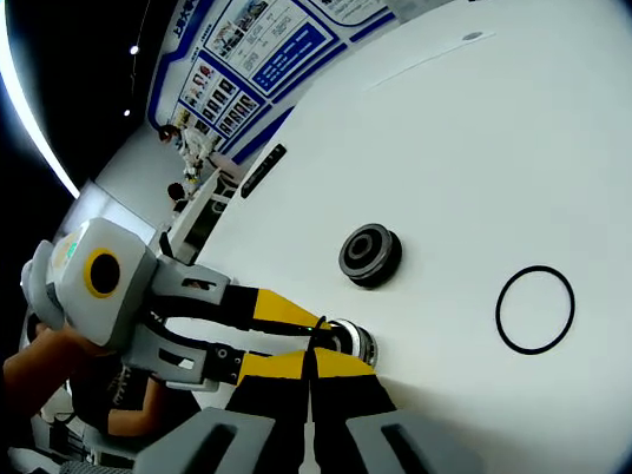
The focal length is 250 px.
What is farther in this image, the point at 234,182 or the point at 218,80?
the point at 218,80

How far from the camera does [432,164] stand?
187 mm

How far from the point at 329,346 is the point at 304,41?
239.7cm

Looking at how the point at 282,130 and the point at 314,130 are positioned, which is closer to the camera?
the point at 314,130

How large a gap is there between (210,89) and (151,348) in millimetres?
3169

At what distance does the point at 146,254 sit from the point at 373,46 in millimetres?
924

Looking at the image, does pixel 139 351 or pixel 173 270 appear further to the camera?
pixel 173 270

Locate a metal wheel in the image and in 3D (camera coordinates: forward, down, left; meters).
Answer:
(350, 342), at (0.129, 0.058, -0.019)

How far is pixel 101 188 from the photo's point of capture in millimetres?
2905

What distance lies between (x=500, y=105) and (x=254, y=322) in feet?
0.856

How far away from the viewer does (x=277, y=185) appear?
0.447 meters

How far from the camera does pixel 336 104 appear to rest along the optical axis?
501 mm

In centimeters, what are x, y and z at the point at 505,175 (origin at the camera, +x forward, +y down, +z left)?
(12.7, -4.0, -12.6)

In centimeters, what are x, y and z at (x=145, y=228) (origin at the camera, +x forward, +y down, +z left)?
(332.7, -13.2, 271.6)

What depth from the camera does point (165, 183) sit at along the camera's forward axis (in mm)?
3525

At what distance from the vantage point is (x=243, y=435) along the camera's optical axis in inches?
1.75

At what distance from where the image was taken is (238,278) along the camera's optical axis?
0.335 meters

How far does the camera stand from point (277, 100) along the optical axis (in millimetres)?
2382
